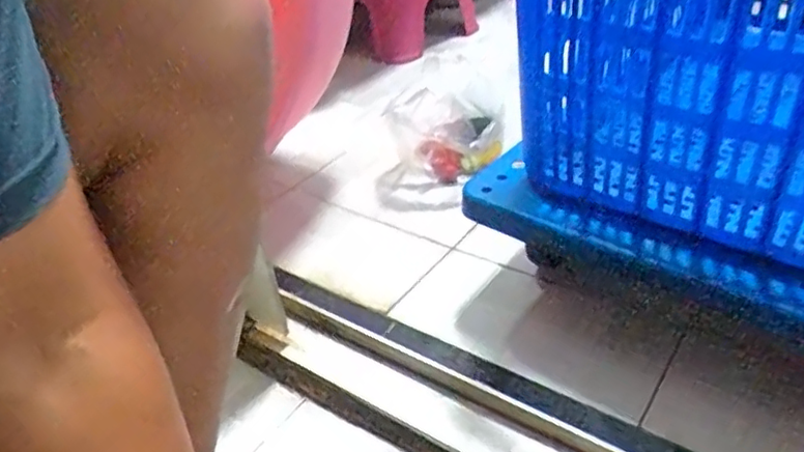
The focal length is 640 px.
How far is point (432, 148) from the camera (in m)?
0.862
